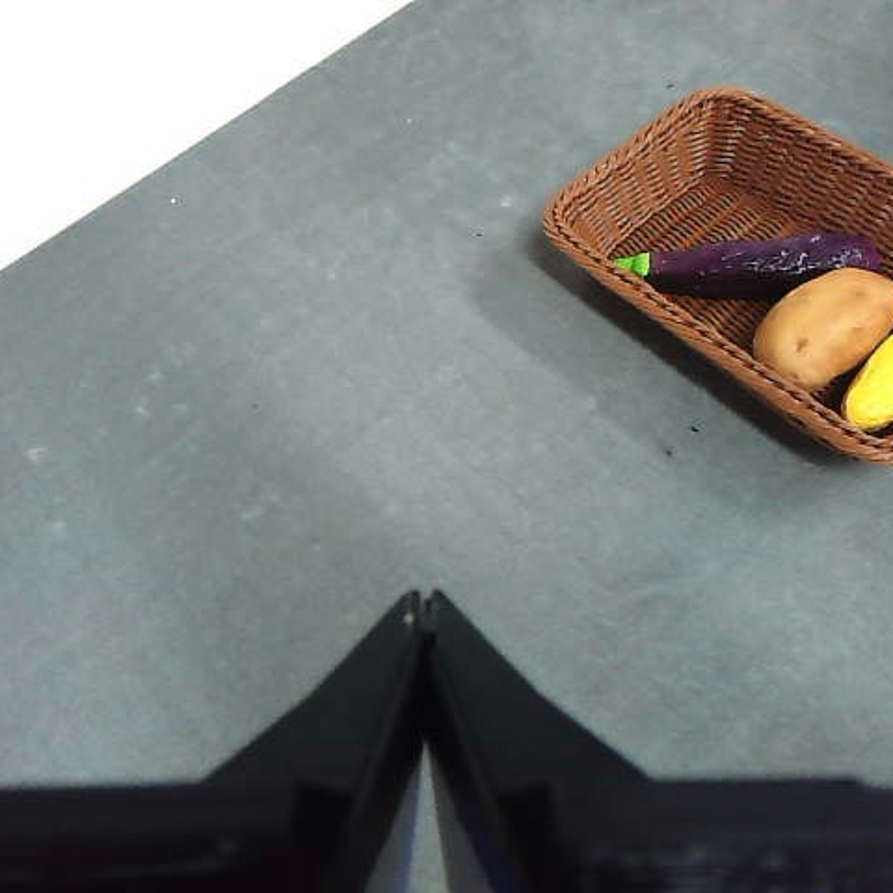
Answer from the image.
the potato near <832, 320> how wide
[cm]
5.7 cm

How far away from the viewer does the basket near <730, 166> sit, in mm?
654 mm

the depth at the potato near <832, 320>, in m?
0.506 m

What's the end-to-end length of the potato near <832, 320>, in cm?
8.4 cm

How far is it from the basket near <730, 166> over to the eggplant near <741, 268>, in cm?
13.5 cm

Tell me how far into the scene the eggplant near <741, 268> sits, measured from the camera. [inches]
22.2 in

